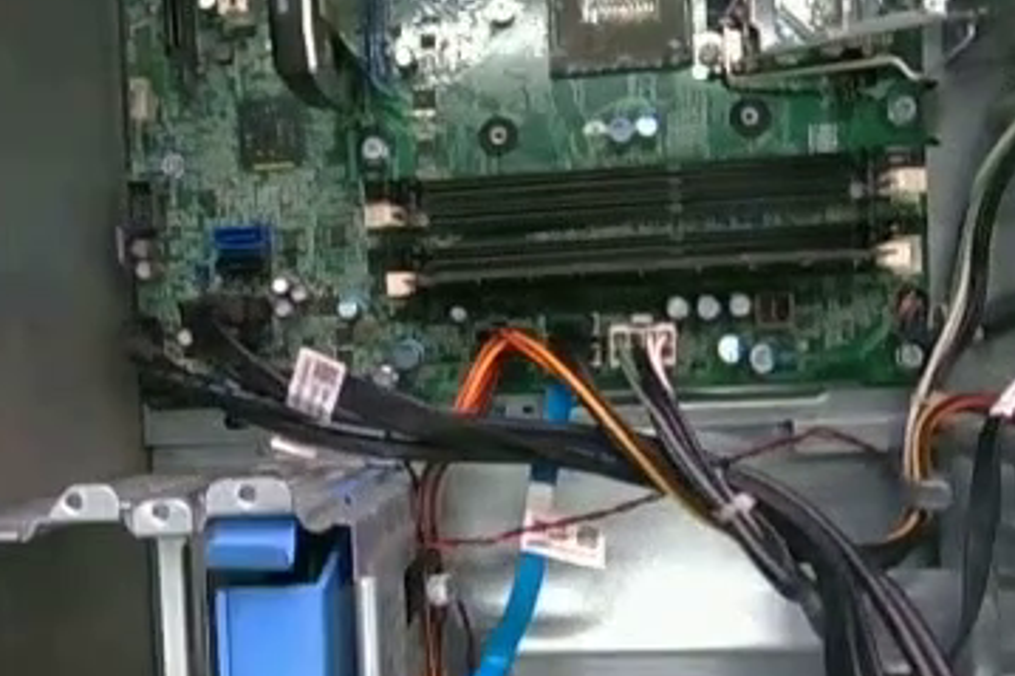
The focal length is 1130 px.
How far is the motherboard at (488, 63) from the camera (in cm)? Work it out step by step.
True size: about 24.3 cm
Opposite edges: (125, 63), (923, 63)
Size in pixels = 923 - 125 = 798 px
Distance from the camera = focal length * true size / size in pixels = 1130 * 24.3 / 798 = 34.4 cm
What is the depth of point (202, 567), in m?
0.230
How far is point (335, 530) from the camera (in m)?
0.228
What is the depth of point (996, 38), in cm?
30.4
